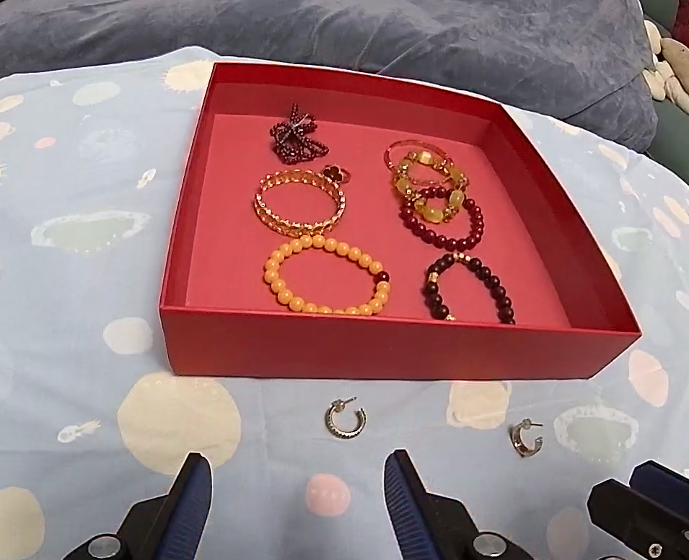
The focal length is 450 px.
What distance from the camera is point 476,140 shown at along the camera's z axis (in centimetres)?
38.3

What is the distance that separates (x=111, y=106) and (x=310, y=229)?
23.0cm

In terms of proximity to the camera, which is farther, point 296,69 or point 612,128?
point 612,128

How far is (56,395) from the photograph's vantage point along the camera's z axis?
165mm

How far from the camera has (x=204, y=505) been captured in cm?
10.2

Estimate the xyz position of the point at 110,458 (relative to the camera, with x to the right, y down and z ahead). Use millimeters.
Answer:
(-97, 72, 155)

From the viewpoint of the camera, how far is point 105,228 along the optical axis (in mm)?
236

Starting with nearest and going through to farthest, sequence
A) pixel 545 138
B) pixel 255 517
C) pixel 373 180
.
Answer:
pixel 255 517 < pixel 373 180 < pixel 545 138

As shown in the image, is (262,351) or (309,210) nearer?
(262,351)

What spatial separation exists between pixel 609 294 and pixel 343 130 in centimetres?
23.5

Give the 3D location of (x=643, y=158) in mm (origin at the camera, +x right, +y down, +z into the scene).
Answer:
(465, -204, 558)

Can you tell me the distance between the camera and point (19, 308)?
0.618ft

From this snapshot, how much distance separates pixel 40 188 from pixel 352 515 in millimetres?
280

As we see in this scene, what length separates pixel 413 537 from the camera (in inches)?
3.39

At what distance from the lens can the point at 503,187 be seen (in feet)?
1.153

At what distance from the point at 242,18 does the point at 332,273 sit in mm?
718

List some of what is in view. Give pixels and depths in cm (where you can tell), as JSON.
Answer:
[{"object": "gold bangle", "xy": [301, 201]}, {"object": "yellow bead bracelet", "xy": [326, 276]}, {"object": "dark bead bracelet", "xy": [475, 286]}, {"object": "red box", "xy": [395, 348], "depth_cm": 18.6}]

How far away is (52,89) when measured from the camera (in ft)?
1.126
